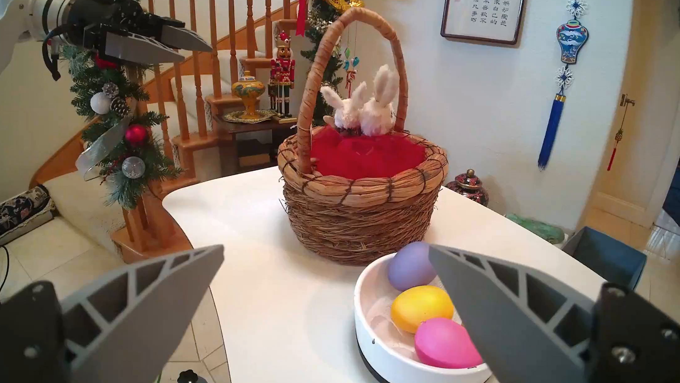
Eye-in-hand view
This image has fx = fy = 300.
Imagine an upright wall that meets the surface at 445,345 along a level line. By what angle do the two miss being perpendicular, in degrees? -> 15 degrees
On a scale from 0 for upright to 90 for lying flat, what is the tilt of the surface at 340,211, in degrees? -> 18 degrees
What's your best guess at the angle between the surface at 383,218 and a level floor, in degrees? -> 79 degrees
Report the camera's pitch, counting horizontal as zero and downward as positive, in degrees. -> 27 degrees
